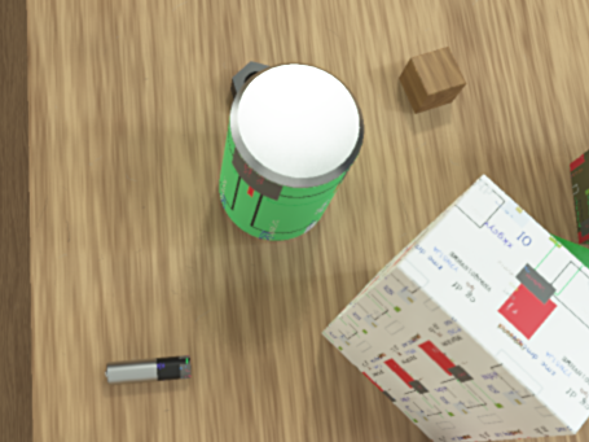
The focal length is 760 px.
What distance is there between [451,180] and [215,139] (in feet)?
0.548

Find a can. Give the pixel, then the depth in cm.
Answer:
(288,149), 40.7 cm

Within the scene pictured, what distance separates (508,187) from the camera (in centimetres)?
54.5

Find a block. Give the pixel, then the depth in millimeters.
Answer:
(431, 79), 527 millimeters

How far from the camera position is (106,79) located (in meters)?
0.523

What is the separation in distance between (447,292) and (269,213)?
15.1 cm

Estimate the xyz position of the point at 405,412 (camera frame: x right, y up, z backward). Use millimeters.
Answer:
(70, -121, -480)

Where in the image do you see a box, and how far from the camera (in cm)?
[489, 327], 32.5 cm

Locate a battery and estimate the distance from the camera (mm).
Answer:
(148, 370), 454 mm

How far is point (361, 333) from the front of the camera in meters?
0.430

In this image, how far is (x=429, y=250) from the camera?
0.332 meters

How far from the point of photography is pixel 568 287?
336 millimetres

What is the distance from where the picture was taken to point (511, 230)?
1.117ft

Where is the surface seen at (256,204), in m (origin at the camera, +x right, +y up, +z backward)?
(-0.022, 0.010, -0.445)

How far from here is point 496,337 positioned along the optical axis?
1.064 feet

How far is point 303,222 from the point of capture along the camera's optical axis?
0.473m
